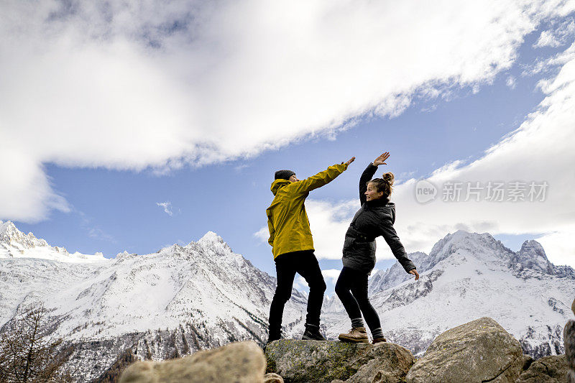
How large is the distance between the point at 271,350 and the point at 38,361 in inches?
1216

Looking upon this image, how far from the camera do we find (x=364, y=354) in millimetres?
6734

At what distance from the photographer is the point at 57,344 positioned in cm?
3334

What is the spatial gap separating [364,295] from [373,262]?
0.71m

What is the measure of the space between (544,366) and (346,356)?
10.8ft

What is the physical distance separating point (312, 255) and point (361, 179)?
2.42 meters

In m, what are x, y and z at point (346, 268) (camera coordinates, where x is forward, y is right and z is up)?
(7.36, 1.27, -1.65)

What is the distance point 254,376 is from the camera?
2.69 m

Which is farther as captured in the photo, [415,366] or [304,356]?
[304,356]

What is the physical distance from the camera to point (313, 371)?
6691 millimetres

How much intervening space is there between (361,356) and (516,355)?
8.83ft

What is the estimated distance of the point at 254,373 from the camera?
8.89ft

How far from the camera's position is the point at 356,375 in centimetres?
589

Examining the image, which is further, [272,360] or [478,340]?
[272,360]

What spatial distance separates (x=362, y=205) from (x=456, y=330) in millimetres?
3087

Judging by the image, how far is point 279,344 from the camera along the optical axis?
731cm

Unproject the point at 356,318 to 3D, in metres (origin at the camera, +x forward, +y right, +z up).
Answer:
(7.02, 1.40, -2.60)

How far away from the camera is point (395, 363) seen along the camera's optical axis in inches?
245

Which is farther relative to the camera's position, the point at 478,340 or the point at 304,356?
the point at 304,356

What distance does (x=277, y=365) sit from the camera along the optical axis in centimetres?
692

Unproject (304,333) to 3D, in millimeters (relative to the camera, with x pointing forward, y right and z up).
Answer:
(7516, 369, -3112)
